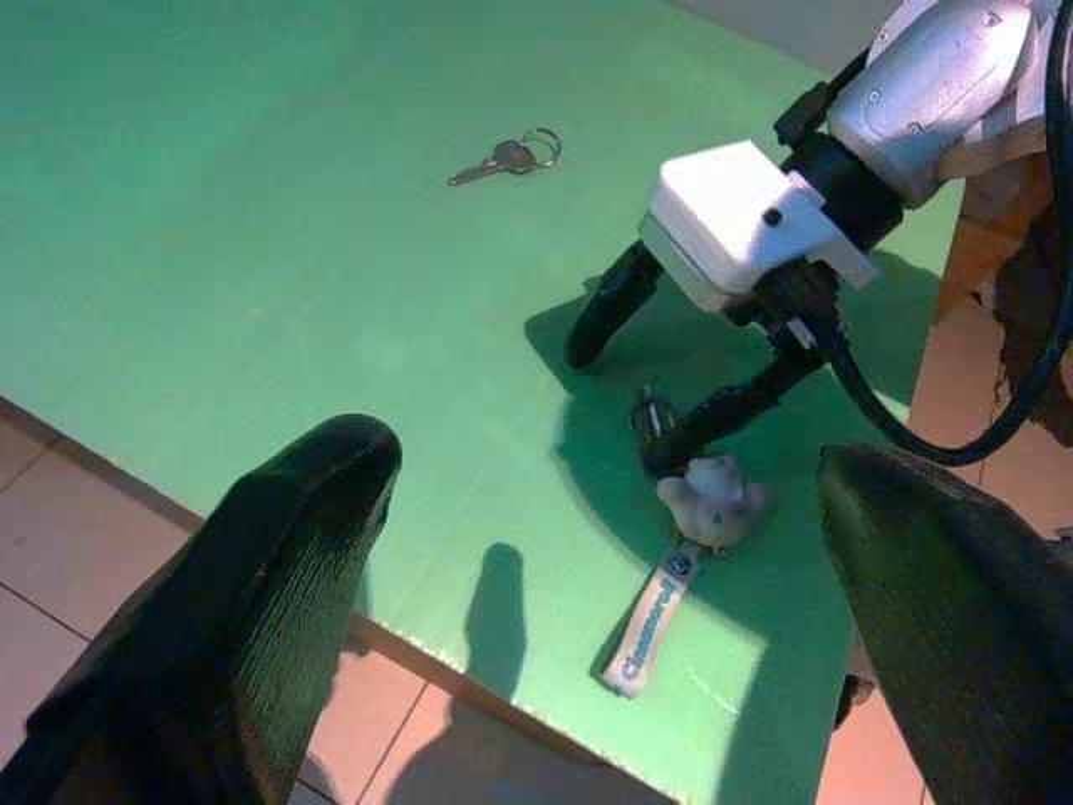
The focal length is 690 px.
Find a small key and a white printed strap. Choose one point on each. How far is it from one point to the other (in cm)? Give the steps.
Small key: at (512, 158), depth ≈ 36.4 cm
White printed strap: at (627, 671), depth ≈ 24.1 cm
Gap across the image ≈ 23.0 cm
Depth gap = 36.4 - 24.1 = 12.3 cm
Total distance = √(gap across the image² + depth gap²) = √(23.0² + 12.3²) = 26.1 cm
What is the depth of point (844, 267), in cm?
21.3
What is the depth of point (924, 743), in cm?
7.7
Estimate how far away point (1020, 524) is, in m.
0.074
